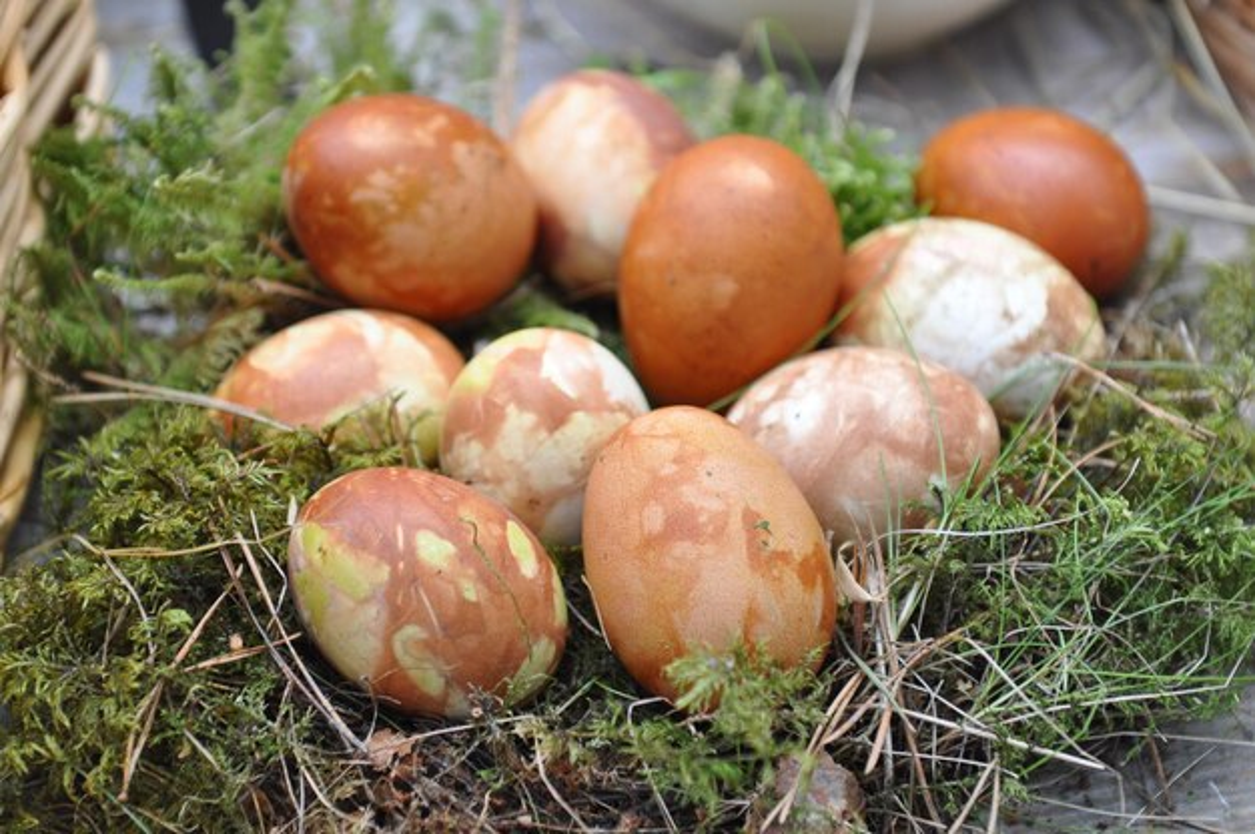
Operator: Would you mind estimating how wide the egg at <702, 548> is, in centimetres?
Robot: About 4.3cm
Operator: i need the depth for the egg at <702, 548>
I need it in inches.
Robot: About 14.5in
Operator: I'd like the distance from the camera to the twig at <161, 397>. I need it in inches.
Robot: About 16.7in
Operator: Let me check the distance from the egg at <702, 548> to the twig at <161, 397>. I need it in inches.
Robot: About 5.0in
